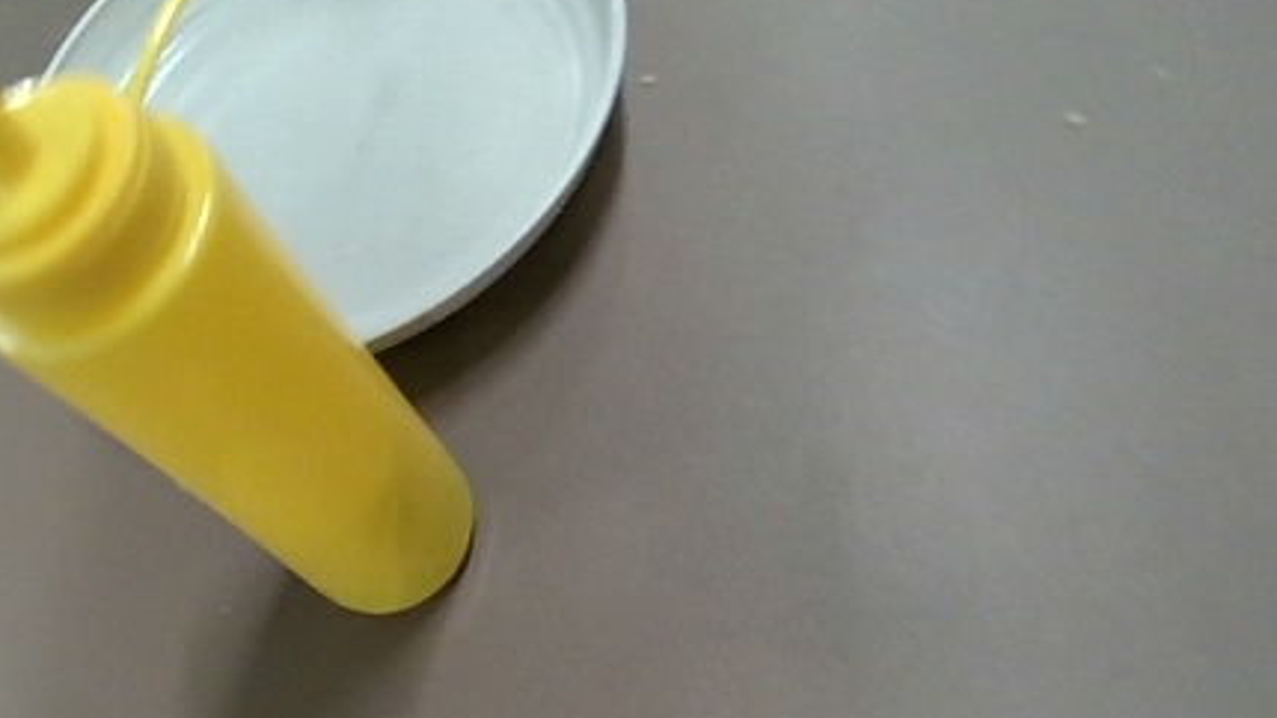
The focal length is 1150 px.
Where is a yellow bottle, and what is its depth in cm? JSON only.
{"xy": [102, 247], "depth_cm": 16.1}
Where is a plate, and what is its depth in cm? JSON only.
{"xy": [399, 63], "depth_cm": 35.9}
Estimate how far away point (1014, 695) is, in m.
0.23
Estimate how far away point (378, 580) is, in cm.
25.9
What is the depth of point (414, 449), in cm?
24.9
